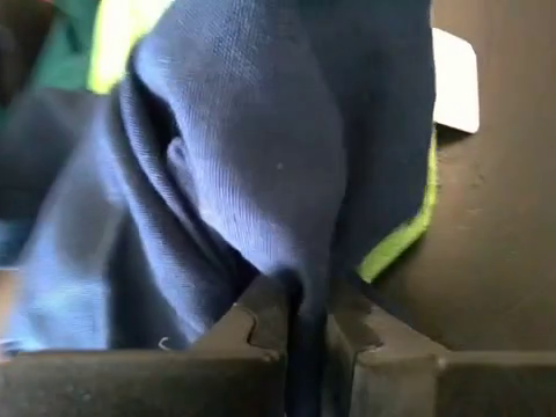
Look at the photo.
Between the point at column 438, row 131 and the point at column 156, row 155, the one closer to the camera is the point at column 156, row 155.
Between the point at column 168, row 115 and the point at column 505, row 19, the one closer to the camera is the point at column 168, row 115.
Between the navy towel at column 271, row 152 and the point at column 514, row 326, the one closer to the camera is the navy towel at column 271, row 152.
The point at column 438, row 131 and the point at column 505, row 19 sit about 0.05 m from each other.
